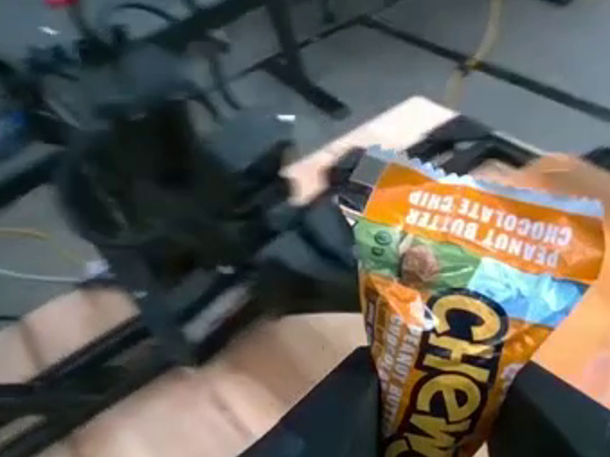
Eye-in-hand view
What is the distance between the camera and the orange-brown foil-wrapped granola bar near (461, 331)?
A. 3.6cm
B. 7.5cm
B
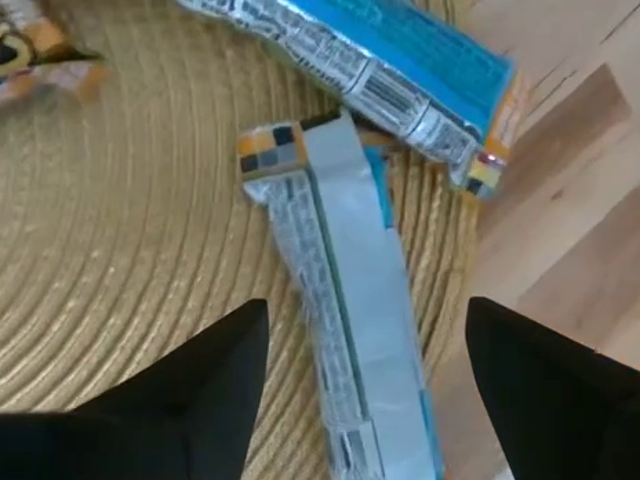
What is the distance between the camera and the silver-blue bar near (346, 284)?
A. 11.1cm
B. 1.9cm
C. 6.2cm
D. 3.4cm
A
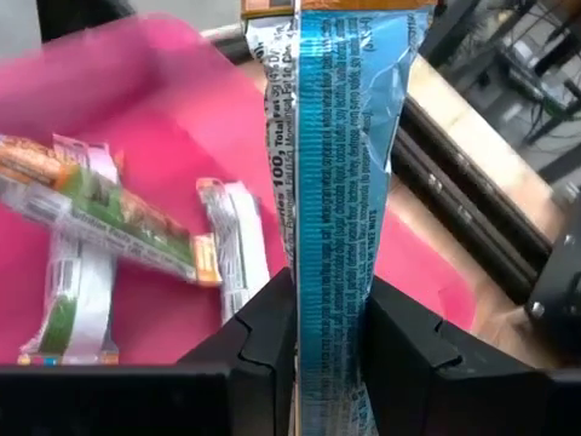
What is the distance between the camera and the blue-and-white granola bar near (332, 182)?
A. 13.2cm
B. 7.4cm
B
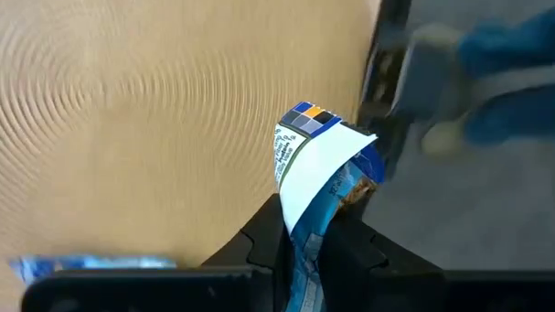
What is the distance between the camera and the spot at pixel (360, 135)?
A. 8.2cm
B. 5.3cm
A
